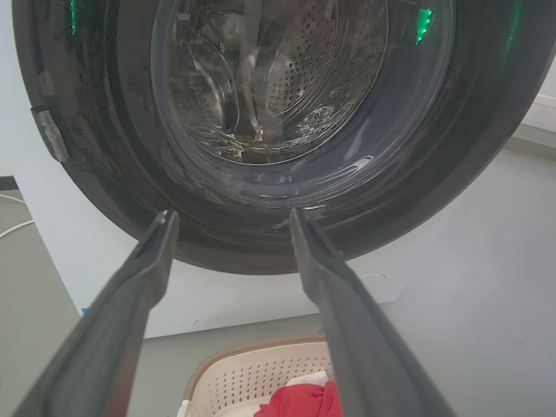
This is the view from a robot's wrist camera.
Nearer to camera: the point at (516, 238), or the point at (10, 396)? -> point at (10, 396)
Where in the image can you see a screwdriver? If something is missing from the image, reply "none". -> none
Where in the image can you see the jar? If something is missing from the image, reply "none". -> none
